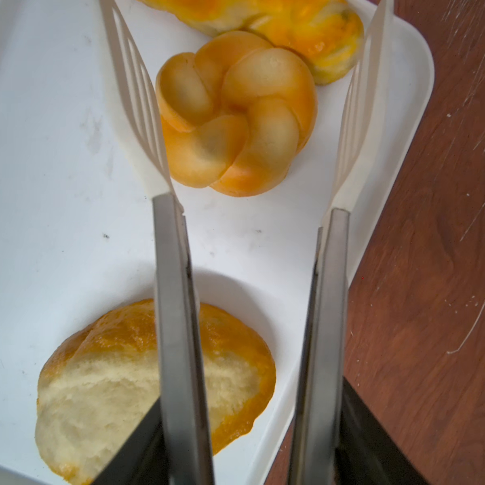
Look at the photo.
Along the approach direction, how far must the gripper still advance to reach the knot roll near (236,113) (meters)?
0.102 meters from the fingertips.
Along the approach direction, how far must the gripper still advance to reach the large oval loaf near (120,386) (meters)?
0.028 meters from the fingertips.
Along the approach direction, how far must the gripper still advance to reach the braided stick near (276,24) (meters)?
0.125 meters from the fingertips.
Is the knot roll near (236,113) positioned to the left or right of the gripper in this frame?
My answer: left.
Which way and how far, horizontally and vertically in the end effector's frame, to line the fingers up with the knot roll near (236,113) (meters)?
The alignment correction needed for the knot roll near (236,113) in the gripper's frame is 0.015 meters to the left and 0.078 meters up.
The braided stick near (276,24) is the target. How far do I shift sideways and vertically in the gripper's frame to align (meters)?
Aligning the claw with the braided stick near (276,24) in the gripper's own frame takes 0.008 meters to the right and 0.119 meters up.
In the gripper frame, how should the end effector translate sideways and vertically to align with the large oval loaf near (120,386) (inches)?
It's 2.8 inches to the left and 1.4 inches down.
